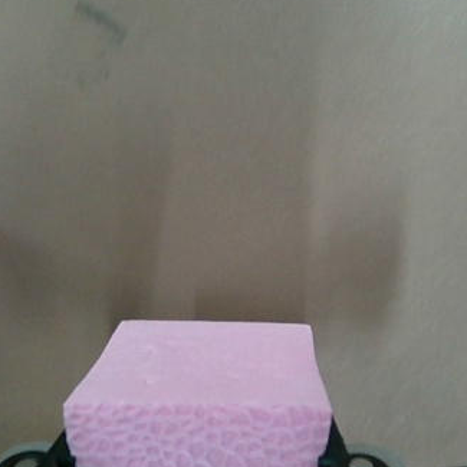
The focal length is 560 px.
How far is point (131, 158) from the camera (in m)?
0.188
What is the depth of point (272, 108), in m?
0.181
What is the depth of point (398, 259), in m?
0.180
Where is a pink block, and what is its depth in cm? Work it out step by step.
Position in the image: (199, 421)
Opposite edges: (69, 442), (325, 442)
Span in pixels = 325 - 69 = 256 px
Real span: about 5.4 cm
Depth = focal length * real span / span in pixels = 560 * 5.4 / 256 = 11.8 cm
